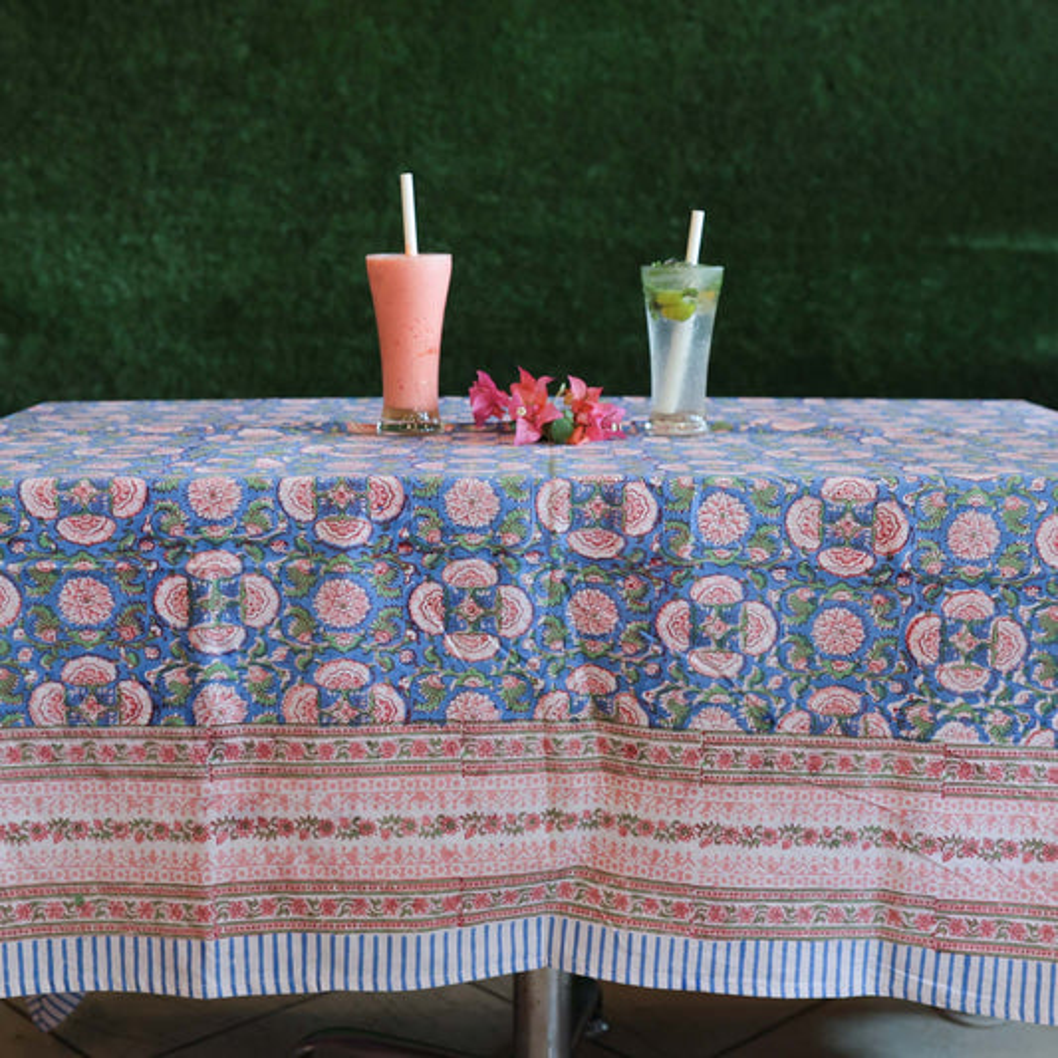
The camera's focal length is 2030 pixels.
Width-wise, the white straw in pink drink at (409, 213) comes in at 0.01 m.
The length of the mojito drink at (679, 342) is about 0.15 m.
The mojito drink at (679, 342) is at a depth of 1.83 m.
